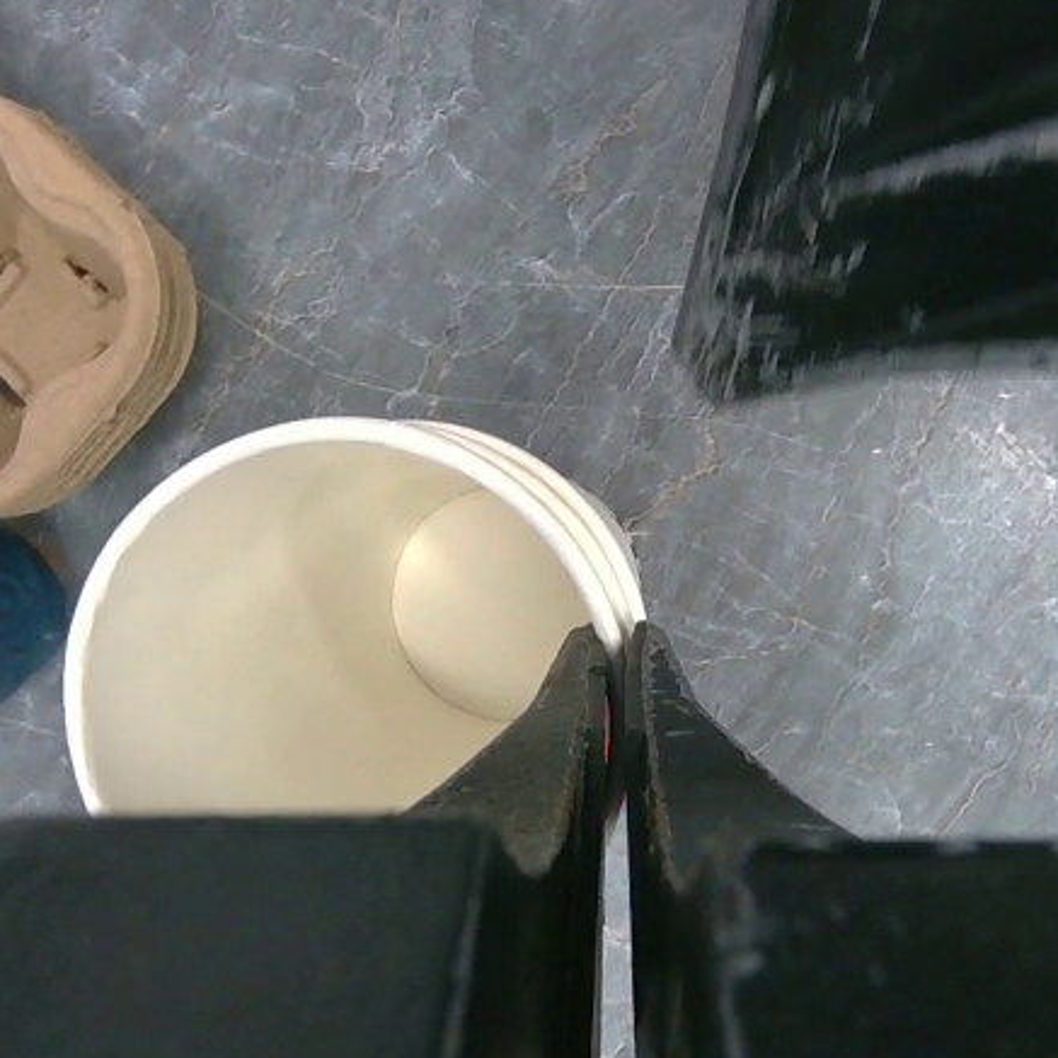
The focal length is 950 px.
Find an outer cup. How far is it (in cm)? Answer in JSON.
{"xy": [330, 608], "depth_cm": 18.8}
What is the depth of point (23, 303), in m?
0.294
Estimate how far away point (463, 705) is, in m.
0.210
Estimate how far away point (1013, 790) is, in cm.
29.3
